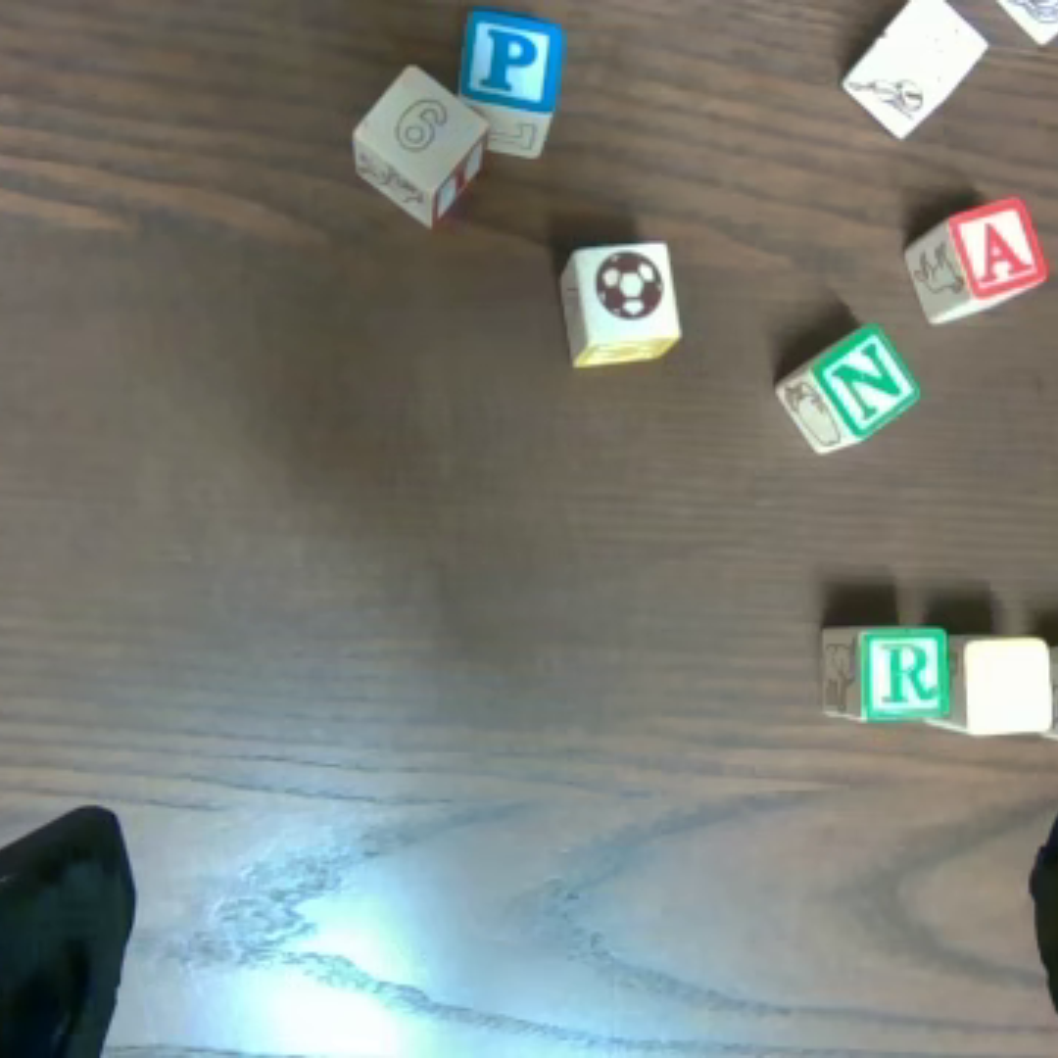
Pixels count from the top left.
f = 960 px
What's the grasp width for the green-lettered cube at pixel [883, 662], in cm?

roughly 3.9 cm

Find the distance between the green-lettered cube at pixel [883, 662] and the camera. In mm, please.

roughly 300 mm

